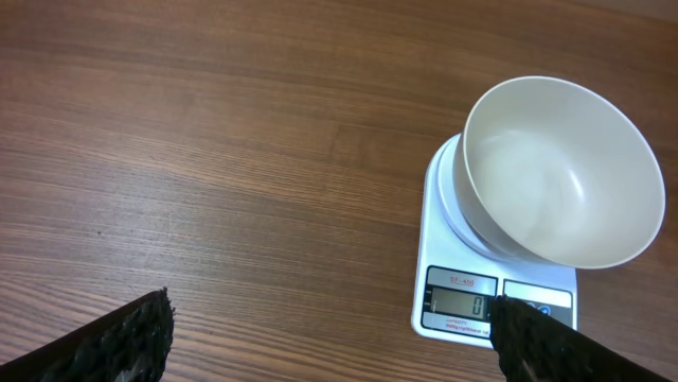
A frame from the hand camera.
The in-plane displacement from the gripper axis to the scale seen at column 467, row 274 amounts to 12 centimetres right and 13 centimetres down.
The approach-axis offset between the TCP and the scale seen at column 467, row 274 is 18 centimetres.
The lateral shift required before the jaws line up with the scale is 12 centimetres right.
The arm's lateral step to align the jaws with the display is 10 centimetres right.
